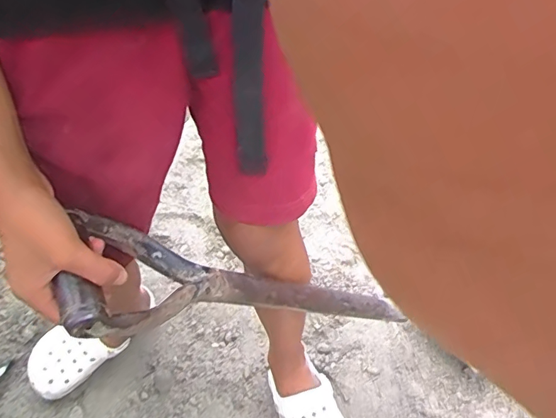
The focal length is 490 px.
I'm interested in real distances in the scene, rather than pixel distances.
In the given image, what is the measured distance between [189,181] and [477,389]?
31.89 inches

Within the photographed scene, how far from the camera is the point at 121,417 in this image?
85.8 cm

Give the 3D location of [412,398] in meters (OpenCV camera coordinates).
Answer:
(0.233, 0.327, 0.852)

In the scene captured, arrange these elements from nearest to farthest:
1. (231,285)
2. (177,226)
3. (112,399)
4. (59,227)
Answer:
1. (59,227)
2. (231,285)
3. (112,399)
4. (177,226)

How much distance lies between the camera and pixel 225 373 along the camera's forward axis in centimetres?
91.5

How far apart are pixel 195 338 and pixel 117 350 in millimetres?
148

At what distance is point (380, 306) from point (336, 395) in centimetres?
22.5

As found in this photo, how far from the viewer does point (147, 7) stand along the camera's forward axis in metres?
0.356

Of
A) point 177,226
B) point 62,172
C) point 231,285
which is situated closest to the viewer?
point 62,172

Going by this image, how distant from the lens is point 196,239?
3.586 ft

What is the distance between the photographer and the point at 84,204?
41.9cm

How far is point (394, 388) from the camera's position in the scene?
86.7cm

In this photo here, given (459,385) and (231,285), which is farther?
(459,385)

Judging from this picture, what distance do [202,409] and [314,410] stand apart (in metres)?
0.204

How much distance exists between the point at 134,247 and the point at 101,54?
172mm

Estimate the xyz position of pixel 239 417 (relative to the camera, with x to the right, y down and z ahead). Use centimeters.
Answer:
(-6.7, 36.1, 85.7)

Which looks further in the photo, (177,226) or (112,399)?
(177,226)

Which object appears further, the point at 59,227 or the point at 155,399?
the point at 155,399

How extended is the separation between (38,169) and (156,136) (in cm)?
9.7

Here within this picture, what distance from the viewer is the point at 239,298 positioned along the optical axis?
0.513 metres

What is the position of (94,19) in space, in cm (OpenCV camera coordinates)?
(-13.4, -13.9, 36.1)

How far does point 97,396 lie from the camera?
869 mm

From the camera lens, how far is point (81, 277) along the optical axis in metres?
0.366
